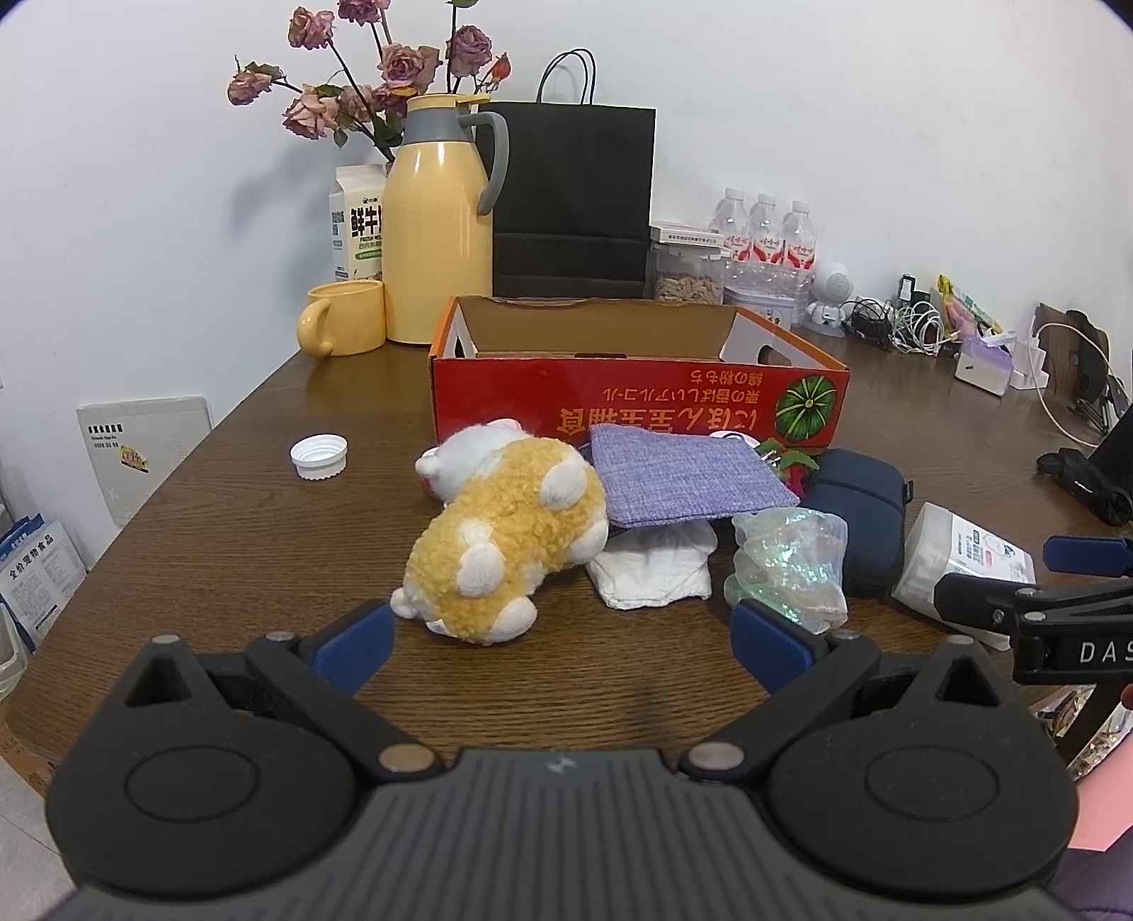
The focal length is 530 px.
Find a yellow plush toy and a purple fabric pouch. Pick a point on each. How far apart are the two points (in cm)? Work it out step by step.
Yellow plush toy: at (507, 543), depth ≈ 21.1 cm
Purple fabric pouch: at (684, 479), depth ≈ 26.9 cm
Offset across the image ≈ 8.9 cm
Depth offset = 26.9 − 21.1 = 5.8 cm
Straight-line distance = √(offset across the image² + depth offset²) = √(8.9² + 5.8²) = 10.6 cm
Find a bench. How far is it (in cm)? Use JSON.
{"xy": [213, 539], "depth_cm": 26.9}
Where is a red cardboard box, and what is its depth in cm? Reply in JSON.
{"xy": [638, 397], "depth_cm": 36.5}
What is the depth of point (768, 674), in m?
0.11
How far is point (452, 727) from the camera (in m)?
0.18
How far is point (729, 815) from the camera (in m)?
0.05
